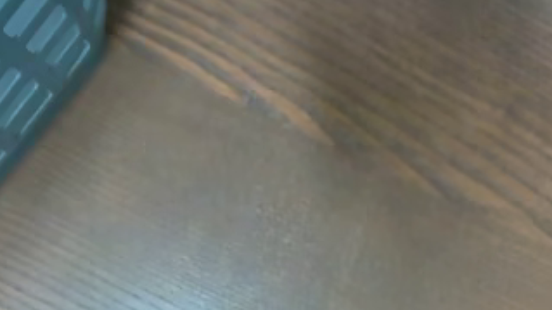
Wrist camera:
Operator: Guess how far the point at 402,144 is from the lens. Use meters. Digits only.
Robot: 0.35
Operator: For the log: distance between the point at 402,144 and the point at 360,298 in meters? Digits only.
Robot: 0.10
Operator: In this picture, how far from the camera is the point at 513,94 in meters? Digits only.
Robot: 0.35
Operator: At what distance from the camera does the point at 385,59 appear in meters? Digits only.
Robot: 0.36
